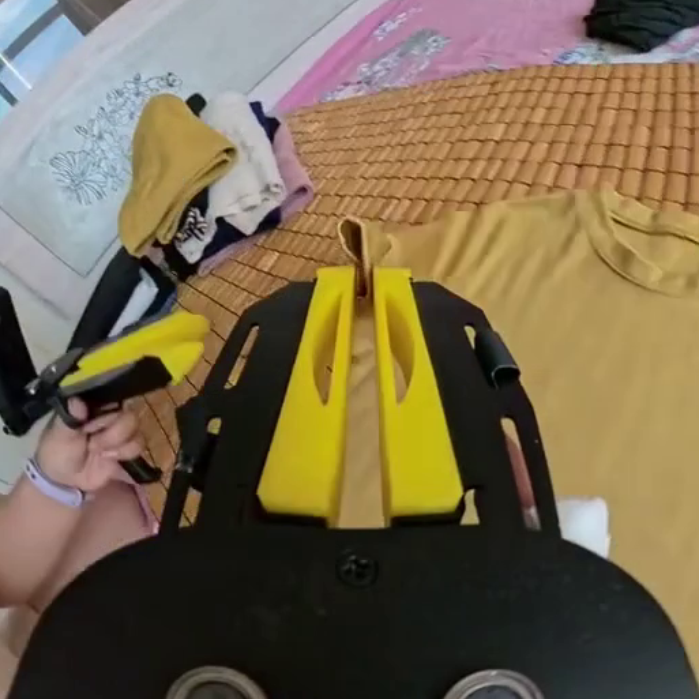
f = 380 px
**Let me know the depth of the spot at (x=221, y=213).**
53.0 centimeters or so.

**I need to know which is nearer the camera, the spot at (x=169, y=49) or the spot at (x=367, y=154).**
Pretty sure it's the spot at (x=367, y=154).

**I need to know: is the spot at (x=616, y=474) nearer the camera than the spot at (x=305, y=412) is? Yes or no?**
No

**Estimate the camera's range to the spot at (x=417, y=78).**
61.4 centimeters.

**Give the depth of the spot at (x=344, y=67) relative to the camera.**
Looks like 86.0 centimeters.

